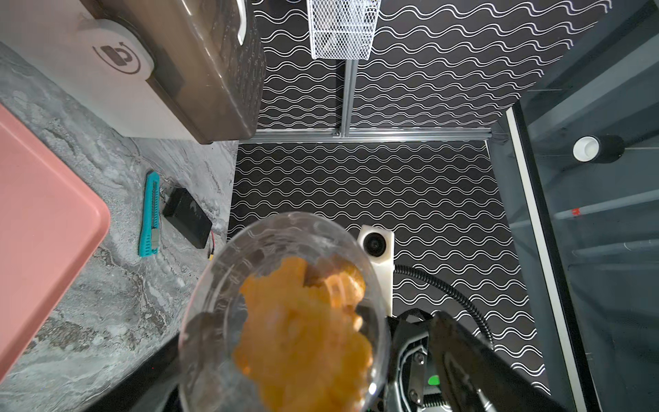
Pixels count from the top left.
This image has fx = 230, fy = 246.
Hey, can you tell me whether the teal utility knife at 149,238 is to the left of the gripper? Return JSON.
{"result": true}

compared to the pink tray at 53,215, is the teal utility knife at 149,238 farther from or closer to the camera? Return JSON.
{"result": "farther"}

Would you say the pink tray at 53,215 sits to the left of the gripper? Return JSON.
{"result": true}

